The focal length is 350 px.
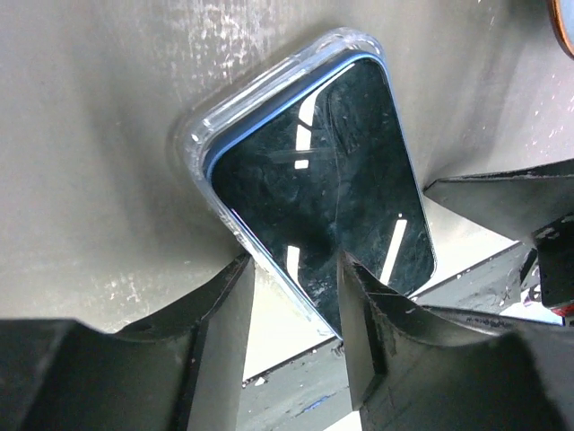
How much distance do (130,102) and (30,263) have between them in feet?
0.183

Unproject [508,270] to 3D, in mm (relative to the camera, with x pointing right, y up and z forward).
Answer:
(221, -55, 353)

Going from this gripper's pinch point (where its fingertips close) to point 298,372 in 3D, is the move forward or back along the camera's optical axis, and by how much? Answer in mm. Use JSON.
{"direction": "forward", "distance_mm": 74}

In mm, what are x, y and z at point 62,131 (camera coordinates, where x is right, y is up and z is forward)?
(-59, 22, 89)

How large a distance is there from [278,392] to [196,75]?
196mm

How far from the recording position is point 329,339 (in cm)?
22.6

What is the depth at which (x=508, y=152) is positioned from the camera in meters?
0.226

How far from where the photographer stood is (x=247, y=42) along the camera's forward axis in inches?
4.03

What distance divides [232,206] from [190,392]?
63 millimetres

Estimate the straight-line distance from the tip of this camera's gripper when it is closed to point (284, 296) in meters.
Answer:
0.035

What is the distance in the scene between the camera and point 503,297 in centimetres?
37.2

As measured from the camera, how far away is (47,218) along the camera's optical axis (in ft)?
0.320

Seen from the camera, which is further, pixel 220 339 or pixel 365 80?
pixel 365 80

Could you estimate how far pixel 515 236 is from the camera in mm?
198

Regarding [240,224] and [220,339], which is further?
[240,224]

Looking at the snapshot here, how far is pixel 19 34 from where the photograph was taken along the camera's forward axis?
76mm

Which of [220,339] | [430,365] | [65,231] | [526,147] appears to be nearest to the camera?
[430,365]

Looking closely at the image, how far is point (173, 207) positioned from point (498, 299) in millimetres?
370

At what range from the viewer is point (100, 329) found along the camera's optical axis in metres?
0.126

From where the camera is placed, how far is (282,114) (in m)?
0.105

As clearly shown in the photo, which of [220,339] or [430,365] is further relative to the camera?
[220,339]

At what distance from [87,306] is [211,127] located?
7.5 cm

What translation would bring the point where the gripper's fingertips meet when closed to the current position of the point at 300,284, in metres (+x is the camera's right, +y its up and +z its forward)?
(0.003, -0.010, 0.003)

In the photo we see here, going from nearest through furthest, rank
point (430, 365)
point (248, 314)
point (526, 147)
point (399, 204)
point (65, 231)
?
1. point (430, 365)
2. point (65, 231)
3. point (248, 314)
4. point (399, 204)
5. point (526, 147)

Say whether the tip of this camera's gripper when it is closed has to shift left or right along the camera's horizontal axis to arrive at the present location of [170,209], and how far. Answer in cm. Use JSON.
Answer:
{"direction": "left", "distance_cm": 4.1}

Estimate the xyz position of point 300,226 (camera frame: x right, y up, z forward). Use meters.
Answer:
(0.003, -0.004, 0.132)

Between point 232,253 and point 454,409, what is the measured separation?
10.8cm
